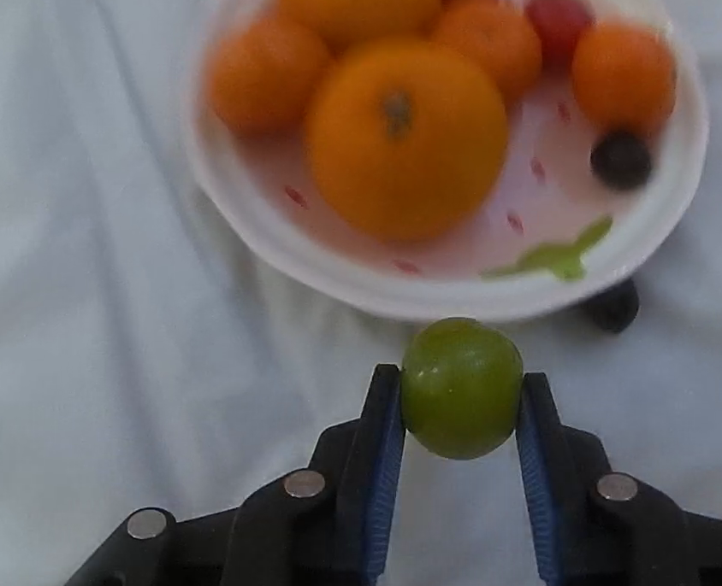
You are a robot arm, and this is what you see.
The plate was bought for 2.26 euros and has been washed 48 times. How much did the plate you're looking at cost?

2.26 euros

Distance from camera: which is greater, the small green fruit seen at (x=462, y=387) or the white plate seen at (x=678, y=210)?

The white plate

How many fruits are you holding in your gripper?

You can see one fruit in my gripper.

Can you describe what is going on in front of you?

I'm holding a round green fruit between my two gripper fingers, above a white cloth. Beyond it is a white plate with a pink middle, holding several orange fruits, a red one and a dark one. Another dark object lies on the cloth by the plate's rim.

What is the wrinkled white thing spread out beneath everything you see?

A white cloth

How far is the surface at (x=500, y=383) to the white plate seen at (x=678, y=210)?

Approx. 9.6 cm

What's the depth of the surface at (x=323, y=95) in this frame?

Approx. 14.9 cm

